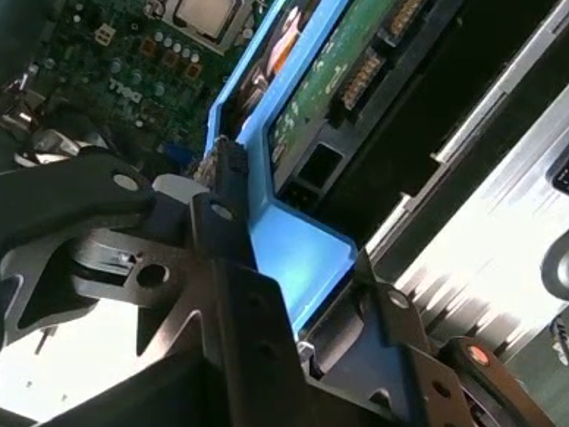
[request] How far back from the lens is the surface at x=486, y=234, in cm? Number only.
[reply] 53.0
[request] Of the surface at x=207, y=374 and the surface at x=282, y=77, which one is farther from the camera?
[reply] surface at x=282, y=77
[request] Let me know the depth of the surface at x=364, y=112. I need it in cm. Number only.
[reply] 12.3
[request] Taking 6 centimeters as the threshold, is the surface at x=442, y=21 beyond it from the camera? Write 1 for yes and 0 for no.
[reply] 1
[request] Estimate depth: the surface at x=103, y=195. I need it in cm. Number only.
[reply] 10.0
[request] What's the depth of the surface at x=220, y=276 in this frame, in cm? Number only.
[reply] 9.1
